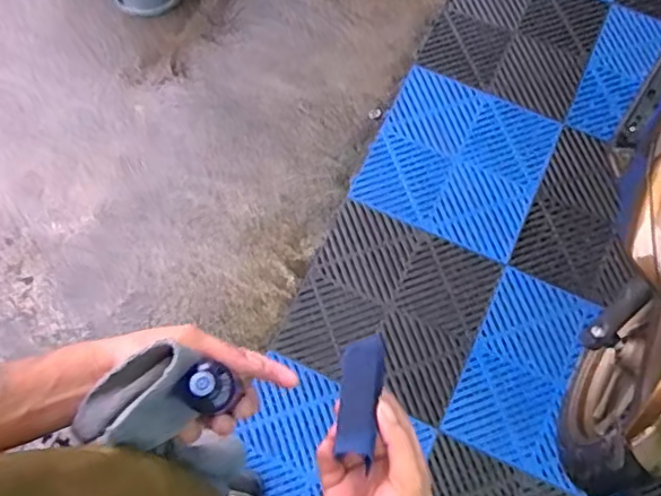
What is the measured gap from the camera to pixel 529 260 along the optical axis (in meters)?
1.416

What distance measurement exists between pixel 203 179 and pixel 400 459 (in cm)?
118.3

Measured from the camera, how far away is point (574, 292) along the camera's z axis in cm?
138.4

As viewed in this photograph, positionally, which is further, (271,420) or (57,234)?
(57,234)

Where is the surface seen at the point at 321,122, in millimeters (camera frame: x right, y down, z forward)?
(-22, -304, 1555)

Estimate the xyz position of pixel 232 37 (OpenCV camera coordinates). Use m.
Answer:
(-0.246, -0.526, 1.611)

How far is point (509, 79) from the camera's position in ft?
5.190

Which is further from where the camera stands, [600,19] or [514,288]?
[600,19]

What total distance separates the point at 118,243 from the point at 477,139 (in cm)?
87.2

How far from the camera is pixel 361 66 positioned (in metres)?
1.588

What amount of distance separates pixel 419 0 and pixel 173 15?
25.11 inches

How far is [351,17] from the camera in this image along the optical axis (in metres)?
1.659

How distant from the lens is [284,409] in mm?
1305

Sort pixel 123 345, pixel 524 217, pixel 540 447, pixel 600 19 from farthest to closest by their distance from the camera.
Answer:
pixel 600 19, pixel 524 217, pixel 540 447, pixel 123 345

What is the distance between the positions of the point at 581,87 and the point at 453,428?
0.872 metres

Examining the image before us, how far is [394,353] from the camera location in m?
1.345

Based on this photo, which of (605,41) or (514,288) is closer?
(514,288)

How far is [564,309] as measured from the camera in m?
1.357

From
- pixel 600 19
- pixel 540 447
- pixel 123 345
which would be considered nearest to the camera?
pixel 123 345

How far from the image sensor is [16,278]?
57.15 inches

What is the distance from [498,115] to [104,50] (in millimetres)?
1000

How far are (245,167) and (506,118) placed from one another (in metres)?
0.635

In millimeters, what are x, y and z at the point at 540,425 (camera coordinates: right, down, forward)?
(432, 364, 1302)
